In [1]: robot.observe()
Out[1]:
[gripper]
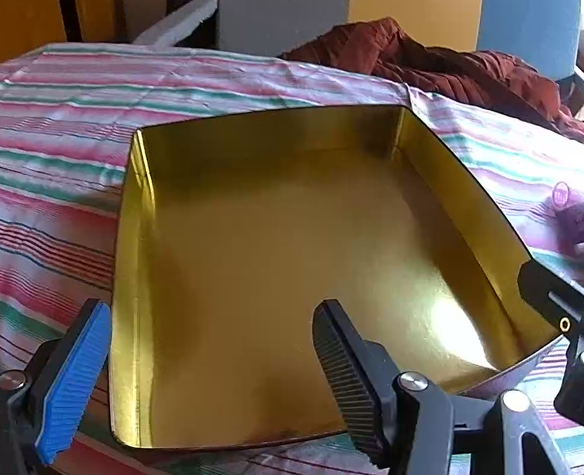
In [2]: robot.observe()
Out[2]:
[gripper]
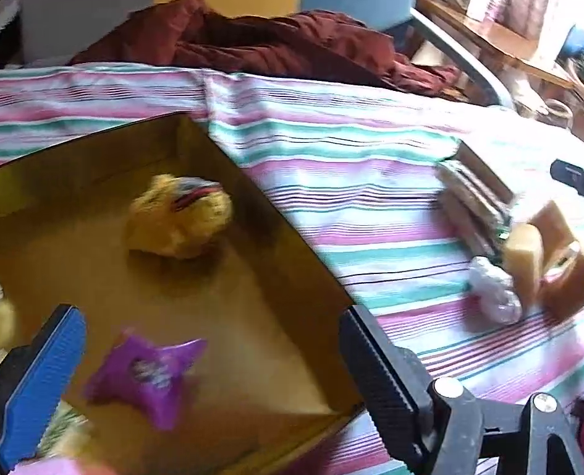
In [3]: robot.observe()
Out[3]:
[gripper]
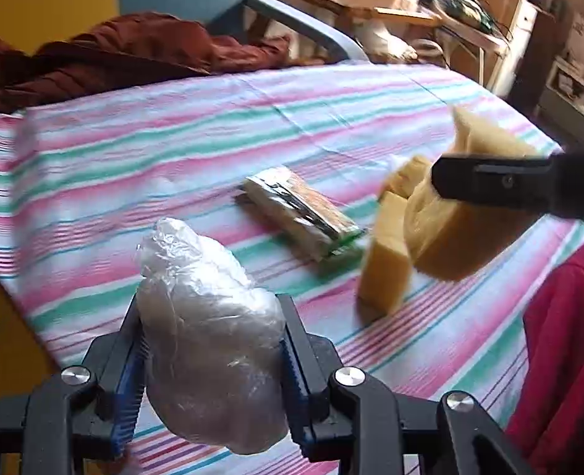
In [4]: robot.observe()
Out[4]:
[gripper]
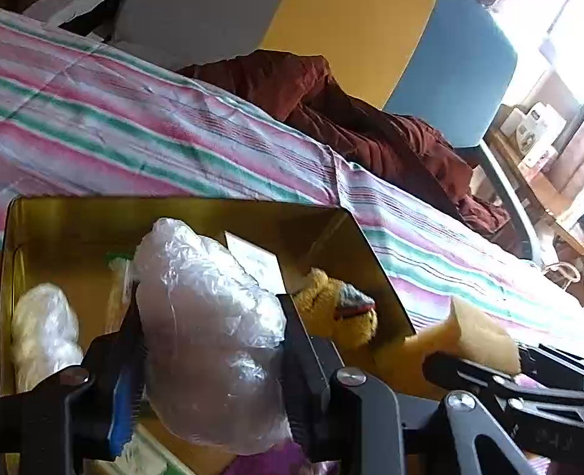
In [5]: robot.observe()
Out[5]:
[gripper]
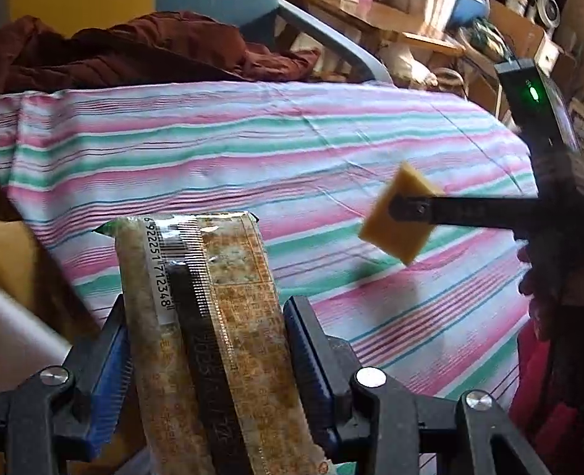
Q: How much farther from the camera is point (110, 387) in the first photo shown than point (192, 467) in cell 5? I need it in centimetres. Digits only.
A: 7.1
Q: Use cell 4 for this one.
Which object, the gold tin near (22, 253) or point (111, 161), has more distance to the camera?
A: point (111, 161)
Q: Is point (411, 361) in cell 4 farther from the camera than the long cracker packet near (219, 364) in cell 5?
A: yes
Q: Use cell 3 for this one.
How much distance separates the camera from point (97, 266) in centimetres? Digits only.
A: 23.9
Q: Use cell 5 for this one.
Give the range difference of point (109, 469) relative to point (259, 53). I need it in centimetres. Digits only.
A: -53.3
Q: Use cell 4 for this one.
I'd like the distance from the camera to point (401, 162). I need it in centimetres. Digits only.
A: 62.0
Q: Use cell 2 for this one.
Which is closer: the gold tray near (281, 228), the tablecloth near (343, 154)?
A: gold tray
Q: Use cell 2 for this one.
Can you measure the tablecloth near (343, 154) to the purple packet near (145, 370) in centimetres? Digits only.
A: 30.2
